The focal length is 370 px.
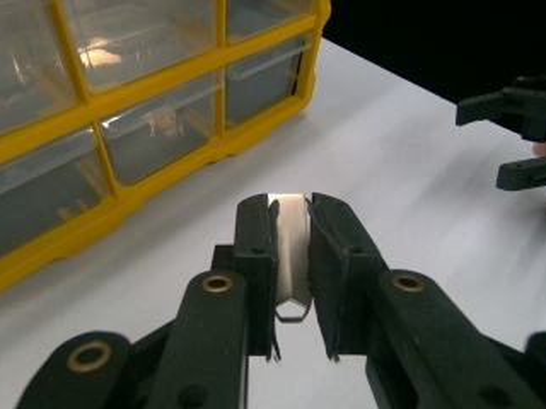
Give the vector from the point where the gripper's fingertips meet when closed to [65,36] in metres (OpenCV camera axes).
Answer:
(-0.121, -0.104, 0.090)

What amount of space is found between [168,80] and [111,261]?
0.15m

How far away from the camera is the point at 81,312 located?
26.8cm

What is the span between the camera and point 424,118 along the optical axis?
0.48 metres

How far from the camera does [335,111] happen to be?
0.47 m

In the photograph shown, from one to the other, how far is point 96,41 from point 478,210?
373mm

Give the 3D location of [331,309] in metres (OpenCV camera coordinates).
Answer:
(0.012, 0.022, 0.080)

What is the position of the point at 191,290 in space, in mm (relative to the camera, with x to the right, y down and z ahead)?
(-15, 16, 67)

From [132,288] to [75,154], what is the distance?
112 millimetres

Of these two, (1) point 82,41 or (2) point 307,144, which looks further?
(2) point 307,144

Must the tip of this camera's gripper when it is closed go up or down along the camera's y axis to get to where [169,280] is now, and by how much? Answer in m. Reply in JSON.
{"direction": "down", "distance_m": 0.054}

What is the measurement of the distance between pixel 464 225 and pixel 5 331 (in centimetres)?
40.2

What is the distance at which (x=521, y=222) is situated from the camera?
382 mm

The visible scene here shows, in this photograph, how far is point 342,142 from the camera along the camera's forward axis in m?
0.43

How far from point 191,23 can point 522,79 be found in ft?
1.00

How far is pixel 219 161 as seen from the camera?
388 millimetres

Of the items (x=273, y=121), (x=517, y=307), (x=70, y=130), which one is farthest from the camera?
(x=273, y=121)

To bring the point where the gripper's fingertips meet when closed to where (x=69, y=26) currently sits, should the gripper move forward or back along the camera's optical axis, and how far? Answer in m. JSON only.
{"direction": "forward", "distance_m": 0.089}

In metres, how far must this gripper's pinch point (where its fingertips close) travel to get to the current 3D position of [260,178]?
0.27

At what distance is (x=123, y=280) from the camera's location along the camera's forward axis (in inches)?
11.39

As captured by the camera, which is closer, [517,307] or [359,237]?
[359,237]

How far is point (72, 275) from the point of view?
28.6 cm

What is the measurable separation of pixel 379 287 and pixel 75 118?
0.764 ft

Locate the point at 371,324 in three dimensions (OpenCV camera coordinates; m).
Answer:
(0.020, 0.024, 0.076)

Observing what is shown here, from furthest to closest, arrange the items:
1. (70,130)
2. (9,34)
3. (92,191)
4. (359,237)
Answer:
(92,191) > (70,130) > (9,34) > (359,237)

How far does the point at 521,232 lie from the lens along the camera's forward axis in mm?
374

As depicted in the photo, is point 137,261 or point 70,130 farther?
point 137,261
